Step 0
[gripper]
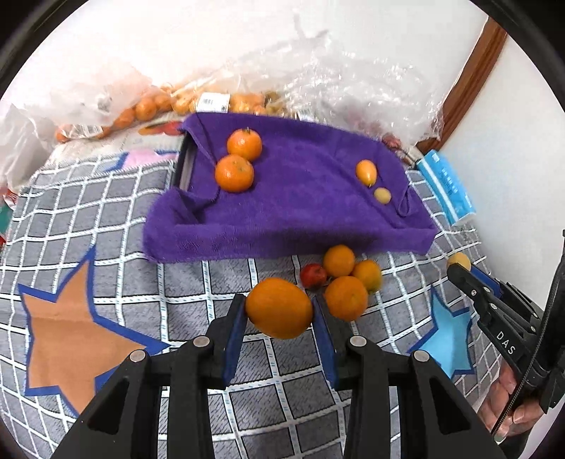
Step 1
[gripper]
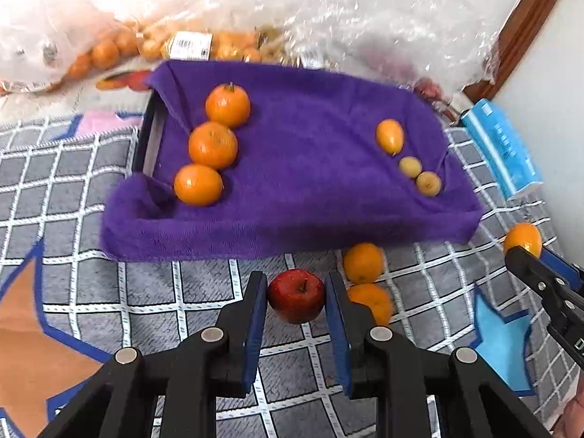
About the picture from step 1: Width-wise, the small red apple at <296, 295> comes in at 0.9 inches.
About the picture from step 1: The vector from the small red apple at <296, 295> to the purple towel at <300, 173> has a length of 6.4 inches.
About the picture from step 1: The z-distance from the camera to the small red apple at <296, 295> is 4.2 inches.
